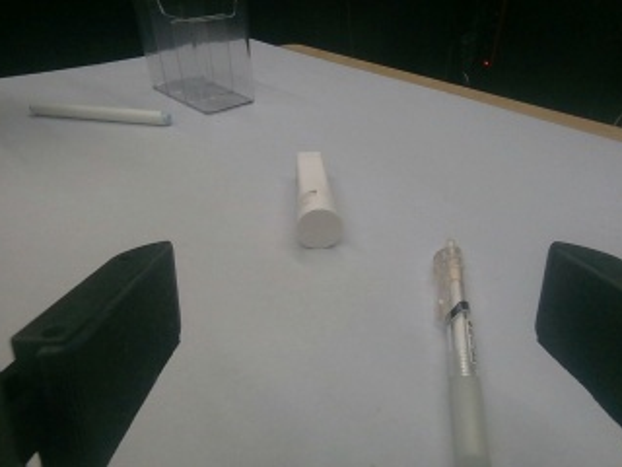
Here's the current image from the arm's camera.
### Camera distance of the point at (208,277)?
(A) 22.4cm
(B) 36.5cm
(A) 22.4cm

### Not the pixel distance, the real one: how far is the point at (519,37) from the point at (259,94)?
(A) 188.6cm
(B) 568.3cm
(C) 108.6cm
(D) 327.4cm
(A) 188.6cm

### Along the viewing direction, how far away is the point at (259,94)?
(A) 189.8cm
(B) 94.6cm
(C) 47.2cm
(C) 47.2cm

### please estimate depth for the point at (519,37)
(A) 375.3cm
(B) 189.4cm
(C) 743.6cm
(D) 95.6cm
(B) 189.4cm

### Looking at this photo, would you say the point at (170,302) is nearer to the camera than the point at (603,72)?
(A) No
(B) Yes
(B) Yes

